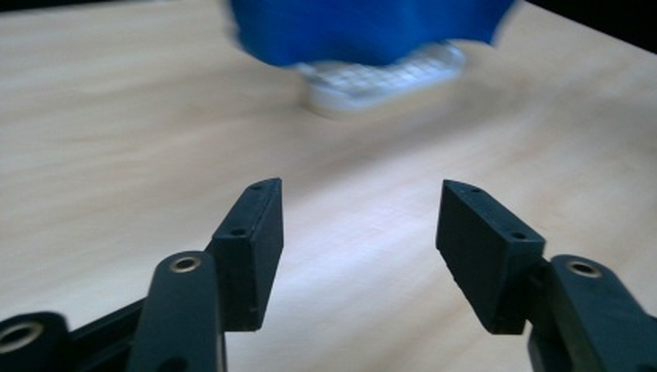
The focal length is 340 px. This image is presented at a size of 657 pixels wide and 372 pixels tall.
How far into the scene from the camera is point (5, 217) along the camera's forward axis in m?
0.191

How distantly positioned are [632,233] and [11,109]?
458 mm

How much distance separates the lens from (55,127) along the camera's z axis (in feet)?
0.800

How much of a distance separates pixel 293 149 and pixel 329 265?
99mm

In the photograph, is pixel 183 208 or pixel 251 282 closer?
pixel 251 282

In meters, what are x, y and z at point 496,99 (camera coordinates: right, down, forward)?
(0.164, -0.085, 0.328)

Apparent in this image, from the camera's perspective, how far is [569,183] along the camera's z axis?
25.7 centimetres

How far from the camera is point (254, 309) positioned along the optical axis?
7.5 cm

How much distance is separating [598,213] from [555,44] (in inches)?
11.87

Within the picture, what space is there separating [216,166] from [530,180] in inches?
9.17

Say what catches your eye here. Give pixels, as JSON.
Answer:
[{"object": "blurred blue cloth", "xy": [364, 30]}]

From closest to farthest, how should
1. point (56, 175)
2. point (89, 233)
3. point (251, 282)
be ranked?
point (251, 282)
point (89, 233)
point (56, 175)

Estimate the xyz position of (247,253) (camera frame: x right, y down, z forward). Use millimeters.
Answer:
(-17, 14, 71)

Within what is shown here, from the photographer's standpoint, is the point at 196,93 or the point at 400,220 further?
the point at 196,93

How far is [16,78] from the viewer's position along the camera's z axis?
279mm

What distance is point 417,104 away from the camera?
308 millimetres

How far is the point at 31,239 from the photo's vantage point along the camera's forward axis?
0.183 meters

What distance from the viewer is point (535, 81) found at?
361 millimetres
